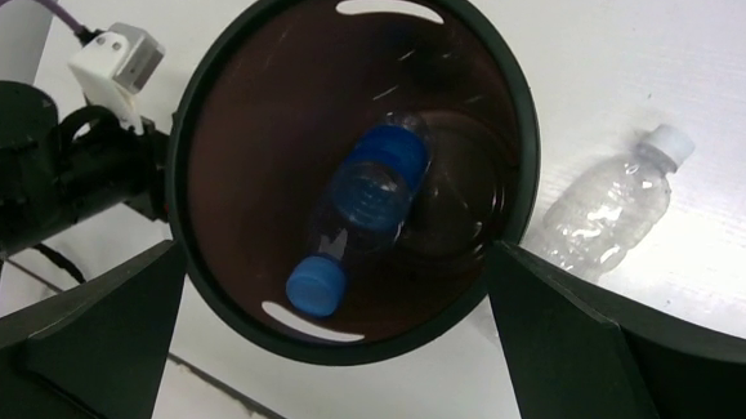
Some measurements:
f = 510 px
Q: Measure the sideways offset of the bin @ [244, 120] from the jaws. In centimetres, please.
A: Left by 5.7 cm
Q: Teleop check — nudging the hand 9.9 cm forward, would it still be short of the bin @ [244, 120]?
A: Yes
